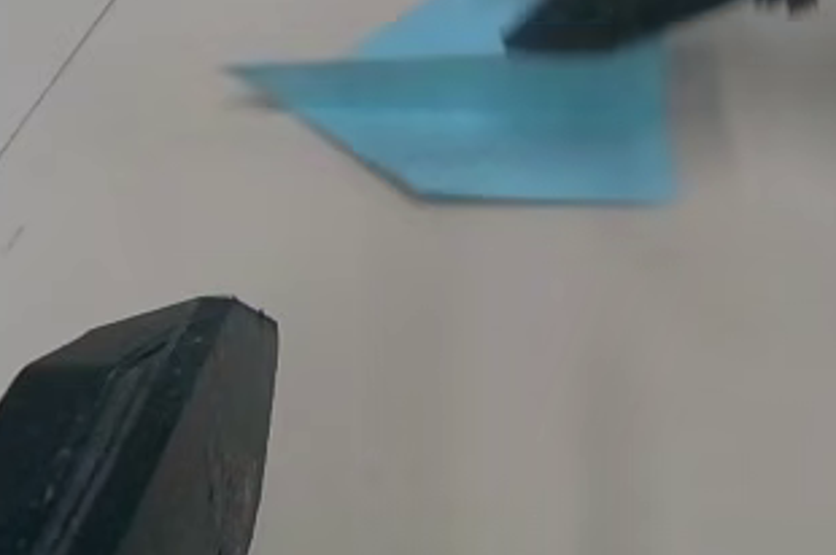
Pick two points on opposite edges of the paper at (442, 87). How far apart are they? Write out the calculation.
True size: about 14.5 cm
Opposite edges: (248, 81), (664, 96)
Apparent size = sqrt((664 - 248)^2 + (96 - 81)^2) = 416 px
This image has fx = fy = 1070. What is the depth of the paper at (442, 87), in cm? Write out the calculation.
Depth = focal length * true size / apparent size = 1070 * 14.5 / 416 = 37.3 cm
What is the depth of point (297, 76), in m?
0.368
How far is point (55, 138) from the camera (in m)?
0.358
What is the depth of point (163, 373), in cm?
7.4
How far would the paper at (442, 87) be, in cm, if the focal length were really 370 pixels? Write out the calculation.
Depth = focal length * true size / apparent size = 370 * 14.5 / 416 = 12.9 cm
